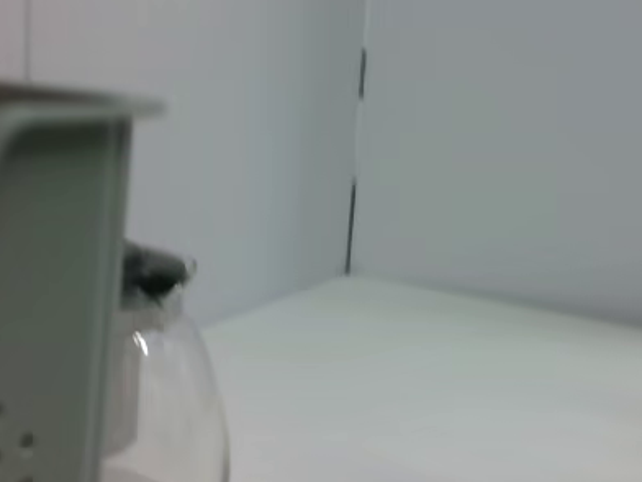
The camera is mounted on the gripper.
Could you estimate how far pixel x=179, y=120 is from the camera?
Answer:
66.0 cm.
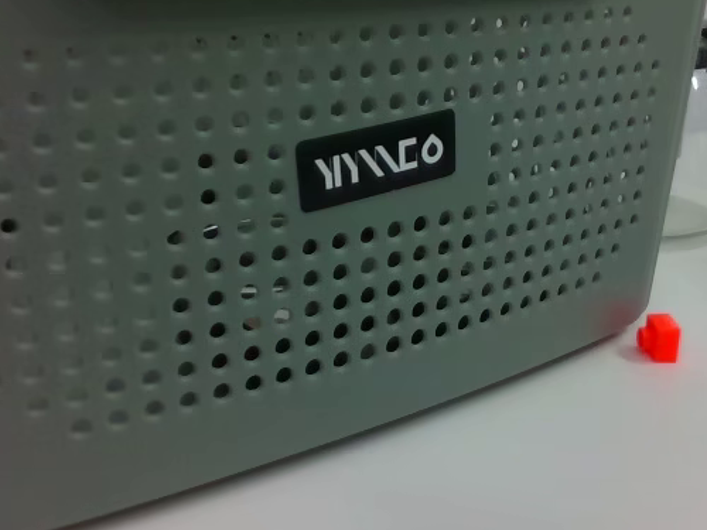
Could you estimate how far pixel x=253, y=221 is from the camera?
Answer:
24.8 cm.
